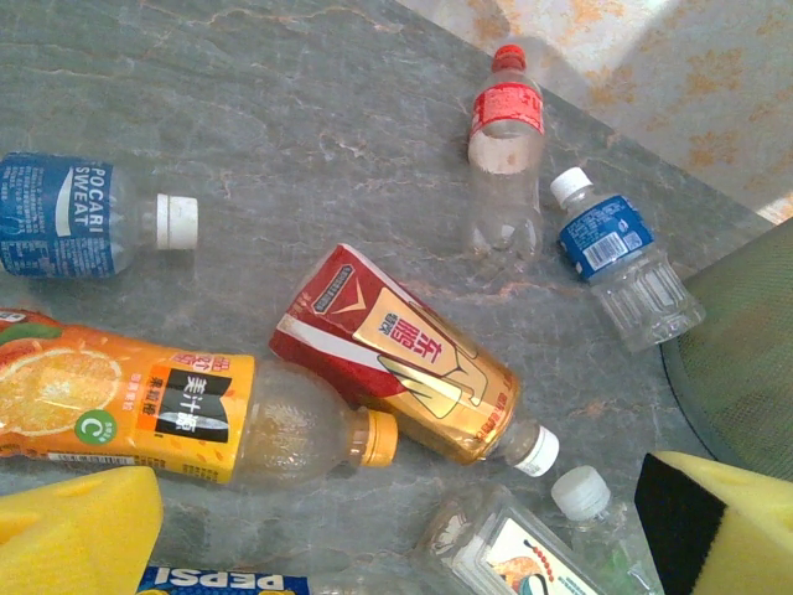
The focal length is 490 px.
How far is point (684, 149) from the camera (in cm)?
54.9
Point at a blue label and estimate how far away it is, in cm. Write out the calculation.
Position in the image: (53, 197)
Endpoints: (56, 156), (56, 277)
Size in pixels = 277 − 156 = 121 px
Physical size ≈ 6.0 cm
Distance = focal length × physical size / size in pixels = 490 × 6.0 / 121 = 24.3 cm
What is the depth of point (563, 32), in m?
0.482
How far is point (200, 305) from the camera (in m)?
0.296
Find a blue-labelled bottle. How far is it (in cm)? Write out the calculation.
Position in the image: (610, 244)
Endpoints: (562, 173), (671, 337)
Size in pixels = √((671 − 562)² + (337 − 173)²) = 197 px
Physical size ≈ 15.9 cm
Distance = focal length × physical size / size in pixels = 490 × 15.9 / 197 = 39.5 cm
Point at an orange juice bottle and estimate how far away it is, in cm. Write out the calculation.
Position in the image: (89, 396)
Endpoints: (186, 473), (201, 353)
Size in pixels = √((201 − 186)² + (473 − 353)²) = 121 px
Physical size ≈ 5.5 cm
Distance = focal length × physical size / size in pixels = 490 × 5.5 / 121 = 22.3 cm
